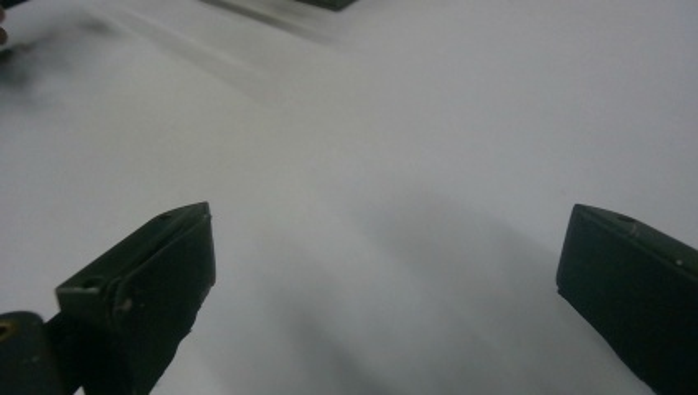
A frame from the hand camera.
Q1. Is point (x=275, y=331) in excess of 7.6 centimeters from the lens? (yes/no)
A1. yes

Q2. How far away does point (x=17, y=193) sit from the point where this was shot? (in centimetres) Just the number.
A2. 21.7

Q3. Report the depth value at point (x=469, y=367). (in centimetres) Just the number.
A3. 12.0

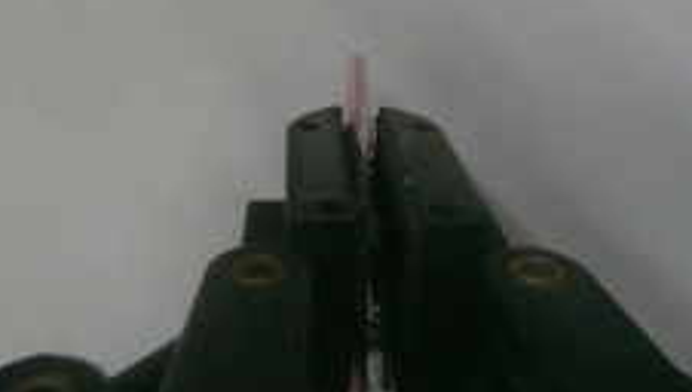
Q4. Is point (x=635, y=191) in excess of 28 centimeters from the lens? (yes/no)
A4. no

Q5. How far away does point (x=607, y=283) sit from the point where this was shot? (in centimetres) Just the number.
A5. 12.2

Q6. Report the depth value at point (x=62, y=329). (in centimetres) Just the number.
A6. 11.9

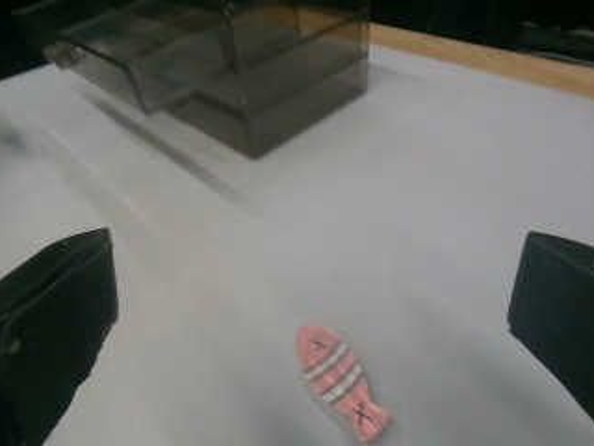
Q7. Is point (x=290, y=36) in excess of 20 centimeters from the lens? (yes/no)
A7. yes

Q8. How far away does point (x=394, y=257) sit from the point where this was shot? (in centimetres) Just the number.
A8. 22.7

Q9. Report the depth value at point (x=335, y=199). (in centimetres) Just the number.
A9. 26.6

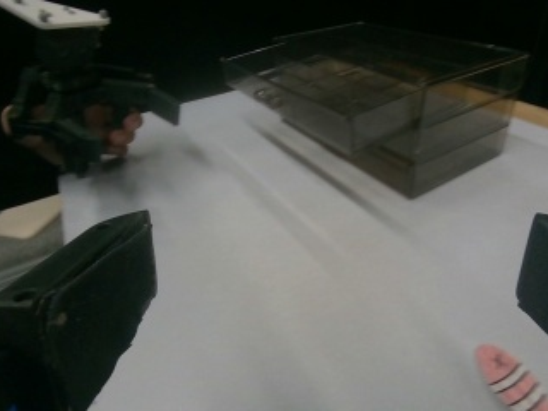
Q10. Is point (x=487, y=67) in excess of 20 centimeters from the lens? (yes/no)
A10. yes

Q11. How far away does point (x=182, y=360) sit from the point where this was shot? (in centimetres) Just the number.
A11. 23.2

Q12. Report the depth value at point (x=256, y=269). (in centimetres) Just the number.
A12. 28.6

